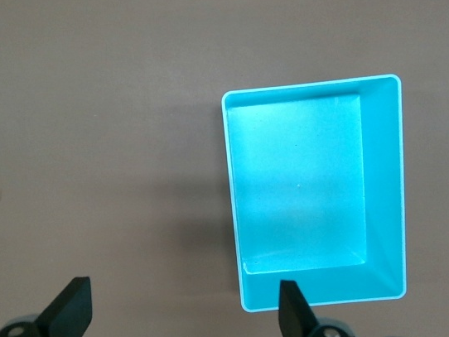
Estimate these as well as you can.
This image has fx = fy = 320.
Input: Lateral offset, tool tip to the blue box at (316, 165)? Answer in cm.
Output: 20 centimetres to the right.
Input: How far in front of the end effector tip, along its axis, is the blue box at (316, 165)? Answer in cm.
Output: 38 centimetres.
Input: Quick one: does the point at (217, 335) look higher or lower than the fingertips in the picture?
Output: Lower.
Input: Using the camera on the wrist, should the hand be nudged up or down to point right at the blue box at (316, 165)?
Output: Up.
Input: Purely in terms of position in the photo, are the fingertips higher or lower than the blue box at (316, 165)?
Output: Lower.
